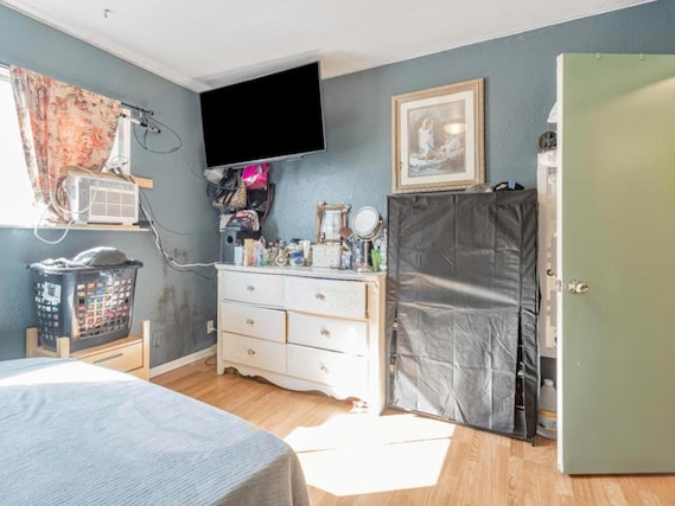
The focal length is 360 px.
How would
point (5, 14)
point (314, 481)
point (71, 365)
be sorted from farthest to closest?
point (5, 14), point (314, 481), point (71, 365)

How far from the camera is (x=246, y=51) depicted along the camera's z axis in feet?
8.17

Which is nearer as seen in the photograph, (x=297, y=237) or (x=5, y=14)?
(x=5, y=14)

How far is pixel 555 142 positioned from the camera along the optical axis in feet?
6.65

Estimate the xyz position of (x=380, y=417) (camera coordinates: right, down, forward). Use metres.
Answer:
(0.26, 1.00, 2.17)

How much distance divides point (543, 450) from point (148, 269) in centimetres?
279

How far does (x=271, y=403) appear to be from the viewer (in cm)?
233

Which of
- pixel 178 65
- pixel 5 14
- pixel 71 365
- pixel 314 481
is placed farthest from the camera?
pixel 178 65

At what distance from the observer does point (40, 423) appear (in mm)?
916

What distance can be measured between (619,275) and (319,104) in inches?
77.1

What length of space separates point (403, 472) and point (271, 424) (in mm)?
803

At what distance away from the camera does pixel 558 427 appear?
5.77ft

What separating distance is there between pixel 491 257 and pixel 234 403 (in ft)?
6.00

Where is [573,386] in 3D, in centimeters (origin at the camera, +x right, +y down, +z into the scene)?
(109, 62, 169)

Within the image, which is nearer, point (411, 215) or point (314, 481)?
point (314, 481)

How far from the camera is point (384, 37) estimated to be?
92.1 inches

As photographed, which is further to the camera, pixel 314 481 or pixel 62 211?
pixel 62 211

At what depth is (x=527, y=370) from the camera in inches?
76.8

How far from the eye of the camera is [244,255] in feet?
9.25

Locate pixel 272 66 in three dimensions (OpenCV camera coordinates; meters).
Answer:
(-0.50, -1.42, 2.70)

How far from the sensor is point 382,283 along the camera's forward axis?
88.5 inches

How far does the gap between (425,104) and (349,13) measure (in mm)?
781

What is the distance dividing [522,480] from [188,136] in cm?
321
